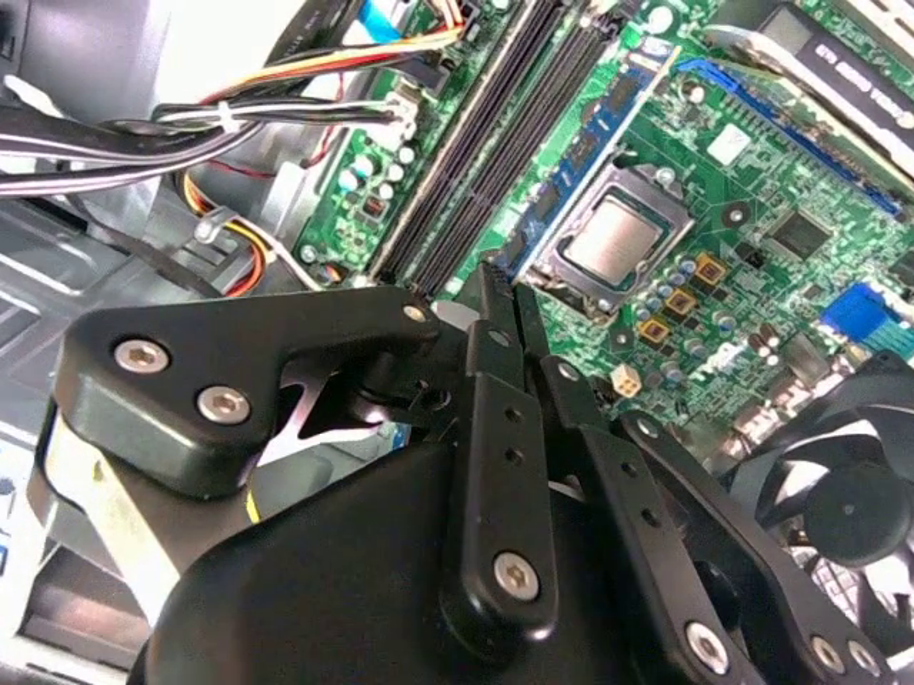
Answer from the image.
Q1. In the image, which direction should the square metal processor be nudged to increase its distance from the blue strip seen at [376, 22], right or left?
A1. Right

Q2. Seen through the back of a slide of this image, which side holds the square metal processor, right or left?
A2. Left

